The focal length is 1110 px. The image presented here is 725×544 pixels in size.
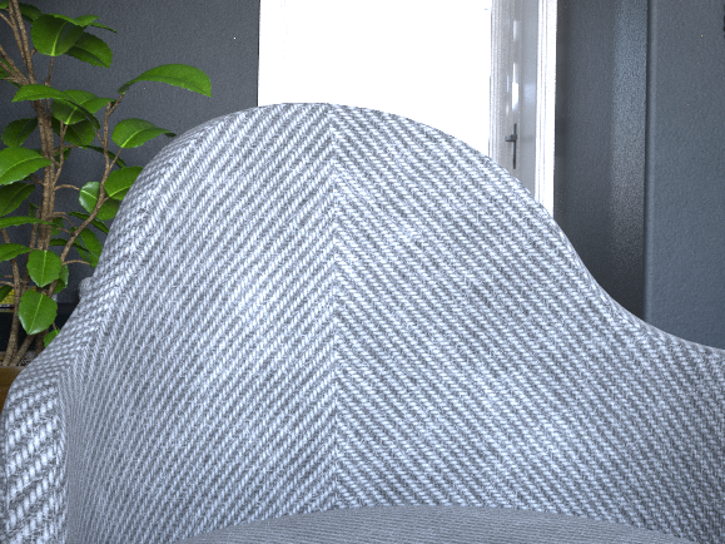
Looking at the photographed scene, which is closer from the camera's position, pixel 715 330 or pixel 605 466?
pixel 605 466

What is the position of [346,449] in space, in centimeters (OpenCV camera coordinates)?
(-2, 18, 112)

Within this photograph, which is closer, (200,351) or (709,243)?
(200,351)

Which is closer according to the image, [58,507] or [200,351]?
[58,507]

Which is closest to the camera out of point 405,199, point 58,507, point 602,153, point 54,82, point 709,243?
point 58,507

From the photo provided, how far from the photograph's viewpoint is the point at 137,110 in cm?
416

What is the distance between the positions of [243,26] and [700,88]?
1797mm

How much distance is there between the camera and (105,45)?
3.29 meters

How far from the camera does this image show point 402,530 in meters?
0.99

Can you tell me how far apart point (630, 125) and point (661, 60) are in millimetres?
242

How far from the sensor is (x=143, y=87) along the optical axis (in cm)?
416

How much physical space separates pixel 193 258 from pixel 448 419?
12.2 inches

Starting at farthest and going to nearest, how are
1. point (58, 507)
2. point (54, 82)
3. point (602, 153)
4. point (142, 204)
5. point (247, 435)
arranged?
point (54, 82) → point (602, 153) → point (247, 435) → point (142, 204) → point (58, 507)

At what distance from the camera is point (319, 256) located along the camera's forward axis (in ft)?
3.67

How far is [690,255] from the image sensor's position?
318 cm

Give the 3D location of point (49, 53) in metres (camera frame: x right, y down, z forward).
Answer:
(-0.85, -0.60, 3.08)

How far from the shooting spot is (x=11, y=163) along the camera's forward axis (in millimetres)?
2889

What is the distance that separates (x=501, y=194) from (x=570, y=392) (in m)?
0.21

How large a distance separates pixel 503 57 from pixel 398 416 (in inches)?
167

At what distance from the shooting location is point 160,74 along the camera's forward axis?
2.92 metres

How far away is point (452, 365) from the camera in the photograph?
113 cm

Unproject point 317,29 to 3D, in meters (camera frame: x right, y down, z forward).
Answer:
(-0.35, -1.90, 8.67)

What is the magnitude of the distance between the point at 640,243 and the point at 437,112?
5.67 m
